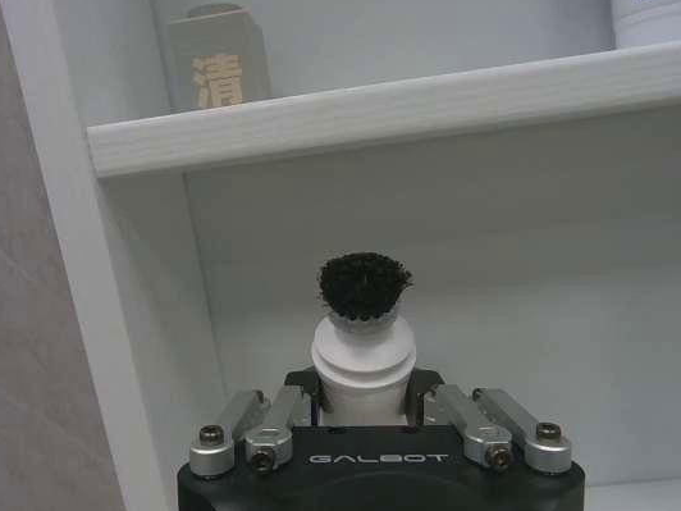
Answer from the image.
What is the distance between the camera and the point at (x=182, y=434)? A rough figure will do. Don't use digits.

twenty-one centimetres

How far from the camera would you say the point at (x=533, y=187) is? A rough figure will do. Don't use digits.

twenty-six centimetres

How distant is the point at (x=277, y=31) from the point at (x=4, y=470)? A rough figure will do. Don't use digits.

thirty centimetres

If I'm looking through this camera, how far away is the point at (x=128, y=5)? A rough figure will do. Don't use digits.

twenty-one centimetres

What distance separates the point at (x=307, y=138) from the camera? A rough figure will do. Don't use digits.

sixteen centimetres

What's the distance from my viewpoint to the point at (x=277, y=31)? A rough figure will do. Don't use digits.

twenty-four centimetres

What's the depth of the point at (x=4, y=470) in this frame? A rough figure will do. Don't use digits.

thirty centimetres

